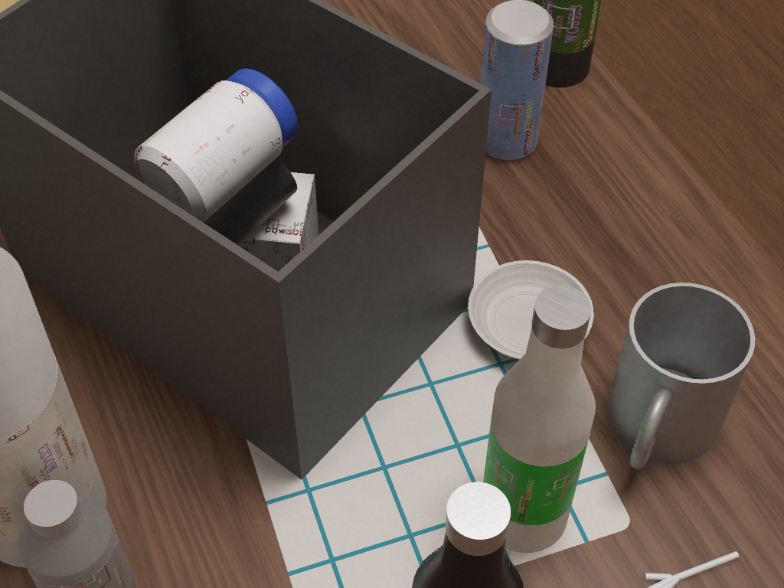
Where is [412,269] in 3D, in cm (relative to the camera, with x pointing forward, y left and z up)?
(79.5, -1.4, 1.7)

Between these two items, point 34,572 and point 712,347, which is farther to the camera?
point 712,347

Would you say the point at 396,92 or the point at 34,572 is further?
the point at 396,92

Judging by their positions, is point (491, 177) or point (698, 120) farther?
point (698, 120)

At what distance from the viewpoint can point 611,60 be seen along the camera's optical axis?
2.242 meters

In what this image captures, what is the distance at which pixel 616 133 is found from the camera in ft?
3.413

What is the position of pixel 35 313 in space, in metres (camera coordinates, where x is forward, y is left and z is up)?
(0.655, 0.196, -0.011)

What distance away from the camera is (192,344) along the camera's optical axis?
79.8cm

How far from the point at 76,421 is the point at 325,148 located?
0.294m

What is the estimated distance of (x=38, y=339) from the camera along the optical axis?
2.158 feet

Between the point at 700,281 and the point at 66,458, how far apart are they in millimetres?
502

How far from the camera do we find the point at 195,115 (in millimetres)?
751

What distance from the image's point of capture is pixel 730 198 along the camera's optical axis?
2.025 meters

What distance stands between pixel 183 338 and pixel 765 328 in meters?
0.439

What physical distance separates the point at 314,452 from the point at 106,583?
0.552 feet

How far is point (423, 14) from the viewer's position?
113.9cm

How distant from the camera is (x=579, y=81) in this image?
1.078m
